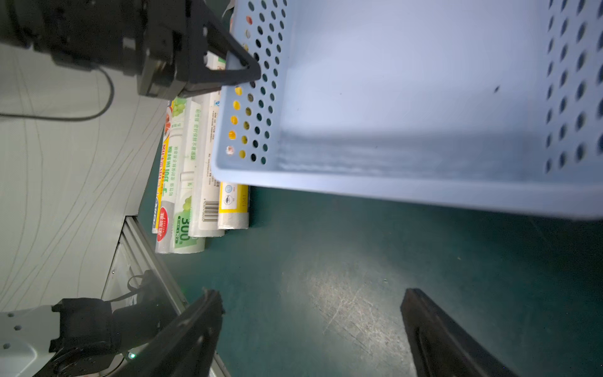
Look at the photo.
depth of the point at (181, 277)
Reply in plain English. The z-distance from the camera to the point at (181, 277) is 0.373 meters.
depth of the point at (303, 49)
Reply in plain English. The z-distance from the camera to the point at (303, 49) is 0.273 meters.
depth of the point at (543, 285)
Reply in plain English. The z-distance from the camera to the point at (543, 285) is 0.137 meters.
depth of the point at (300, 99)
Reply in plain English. The z-distance from the camera to the point at (300, 99) is 0.266 meters.
